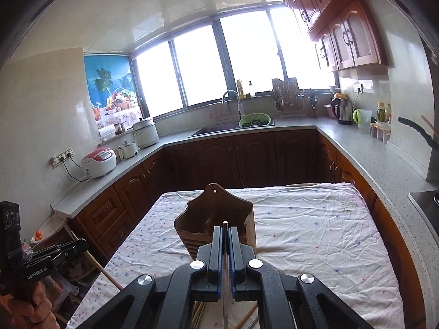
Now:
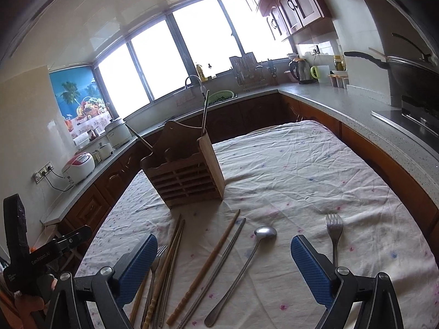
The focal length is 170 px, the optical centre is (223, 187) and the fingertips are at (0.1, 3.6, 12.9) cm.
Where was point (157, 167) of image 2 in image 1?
[193, 233]
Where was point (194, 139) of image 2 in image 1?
[237, 214]
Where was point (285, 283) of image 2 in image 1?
out of view
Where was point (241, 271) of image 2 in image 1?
out of view
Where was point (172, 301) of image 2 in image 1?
out of view
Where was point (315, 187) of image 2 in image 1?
[338, 281]
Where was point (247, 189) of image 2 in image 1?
[276, 267]
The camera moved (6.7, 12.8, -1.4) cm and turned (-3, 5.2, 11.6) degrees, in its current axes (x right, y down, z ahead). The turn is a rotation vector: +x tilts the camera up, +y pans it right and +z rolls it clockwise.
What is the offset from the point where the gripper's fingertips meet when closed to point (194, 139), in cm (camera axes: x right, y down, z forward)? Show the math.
Same point in image 1: (237, 214)
Lens distortion: small
Without the rotation = (237, 214) rotated by (3, -5.2, -11.6) degrees = (226, 203)
Disparity in y = 203 - 139 = 64 px
Pixels from centre = 203 - 187 = 16 px
Depth = (focal length · move down - pixels from centre · move ahead) / disparity = (170 · 12.8 - 16 · (-1.4)) / 64 = (2176 - (-22.4)) / 64 = 2198.4 / 64 = 34.4 cm
Right of the camera ≈ -6.1 cm
Down from the camera ≈ -10.2 cm
From the fingertips = (right, down, depth) - fingertips = (-6.1, -10.2, 34.4) - (0.1, 3.6, 12.9) = (-6.2, -13.8, 21.5) cm
Between the fingers? no
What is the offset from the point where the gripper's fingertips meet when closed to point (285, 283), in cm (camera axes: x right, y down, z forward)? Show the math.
Same point in image 1: out of view, so can't triangulate
Depth ≈ 17.8 cm
Right of the camera ≈ 7.9 cm
Down from the camera ≈ 12.1 cm
From the fingertips = (right, down, depth) - fingertips = (7.9, 12.1, 17.8) - (0.1, 3.6, 12.9) = (7.8, 8.5, 4.9) cm
Between the fingers? no
